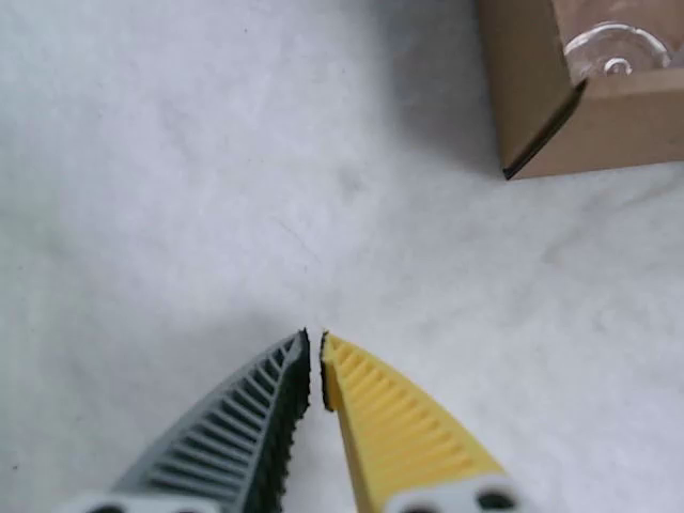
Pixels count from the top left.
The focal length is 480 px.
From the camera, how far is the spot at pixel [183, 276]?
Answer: About 16.3 cm
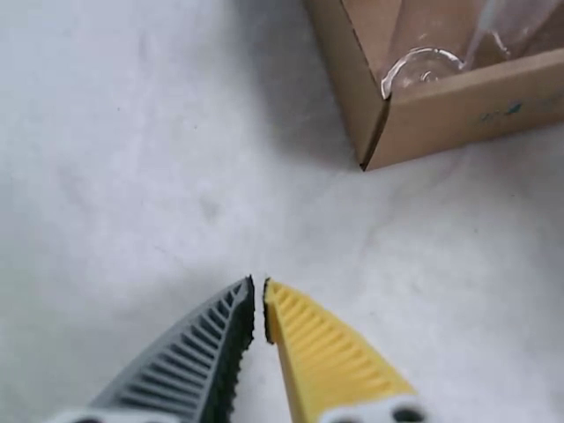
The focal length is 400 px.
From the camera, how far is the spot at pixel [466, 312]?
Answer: About 16.0 cm
